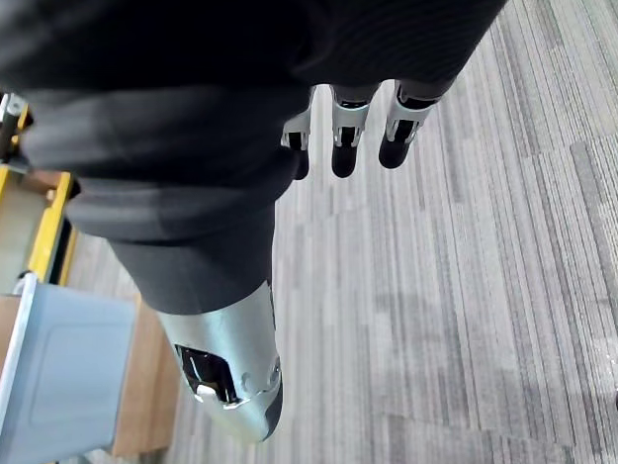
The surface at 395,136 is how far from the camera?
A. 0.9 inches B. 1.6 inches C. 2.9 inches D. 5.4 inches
D.

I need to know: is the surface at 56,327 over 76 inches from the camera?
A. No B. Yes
A.

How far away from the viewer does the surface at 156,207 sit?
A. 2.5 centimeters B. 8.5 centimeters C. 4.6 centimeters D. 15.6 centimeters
C.

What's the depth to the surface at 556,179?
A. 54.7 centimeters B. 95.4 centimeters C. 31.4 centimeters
A.

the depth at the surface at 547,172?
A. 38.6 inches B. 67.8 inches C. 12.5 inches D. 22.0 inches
D.

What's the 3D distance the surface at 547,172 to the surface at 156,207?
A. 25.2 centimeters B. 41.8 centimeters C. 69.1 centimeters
C.

